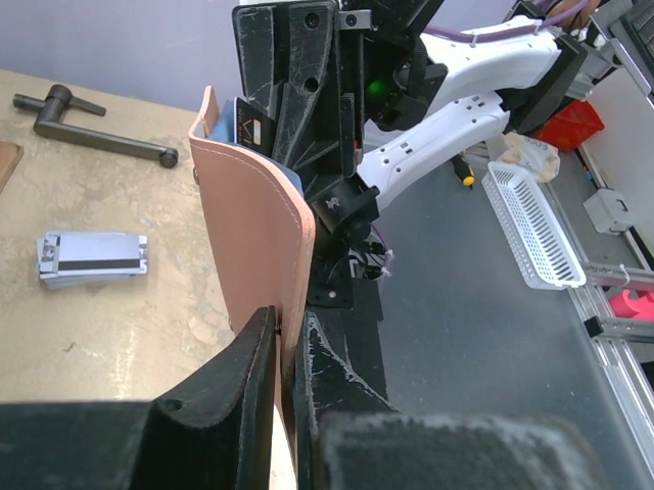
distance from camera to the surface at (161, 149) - 639 mm.
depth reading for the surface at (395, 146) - 543 mm.
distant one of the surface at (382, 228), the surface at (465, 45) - The surface at (382, 228).
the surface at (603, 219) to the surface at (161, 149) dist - 2577 mm.
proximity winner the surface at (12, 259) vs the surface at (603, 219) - The surface at (12, 259).
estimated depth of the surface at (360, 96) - 267 mm.
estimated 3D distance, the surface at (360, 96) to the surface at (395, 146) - 286 mm.
